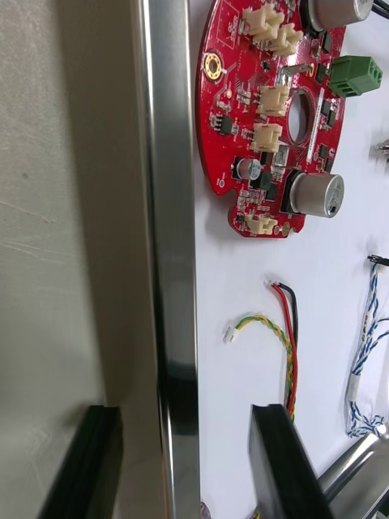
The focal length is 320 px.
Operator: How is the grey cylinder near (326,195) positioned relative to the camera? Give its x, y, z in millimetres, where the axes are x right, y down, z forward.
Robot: (49, -22, 113)
